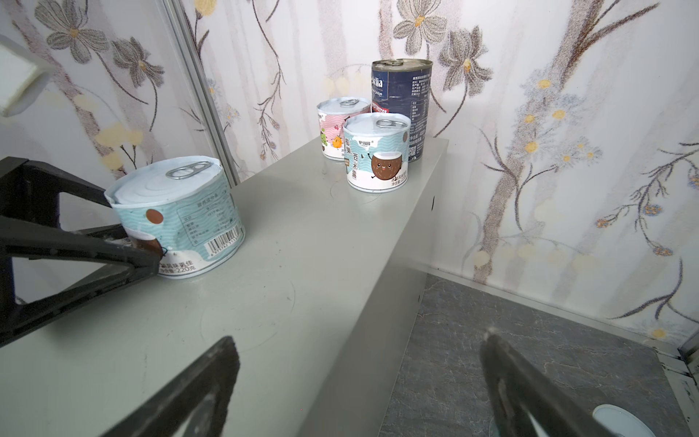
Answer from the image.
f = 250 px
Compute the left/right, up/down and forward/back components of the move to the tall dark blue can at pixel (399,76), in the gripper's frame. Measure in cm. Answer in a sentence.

The fingertips will meet the tall dark blue can at pixel (399,76) after a gripper-frame move of 4.8 cm right, 8.8 cm up and 24.3 cm forward.

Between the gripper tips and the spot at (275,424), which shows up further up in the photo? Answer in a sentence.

In the photo, the gripper tips appear further up.

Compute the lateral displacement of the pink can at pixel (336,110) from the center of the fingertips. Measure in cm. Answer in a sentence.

The left-right offset of the pink can at pixel (336,110) with respect to the end effector is 2.6 cm left.

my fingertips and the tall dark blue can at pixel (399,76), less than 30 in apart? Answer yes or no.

Yes

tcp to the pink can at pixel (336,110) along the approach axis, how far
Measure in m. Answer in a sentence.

The forward offset of the pink can at pixel (336,110) from the gripper's fingertips along the gripper's axis is 0.284 m.

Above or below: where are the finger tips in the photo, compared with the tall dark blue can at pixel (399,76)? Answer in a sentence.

In the photo, the finger tips are below the tall dark blue can at pixel (399,76).

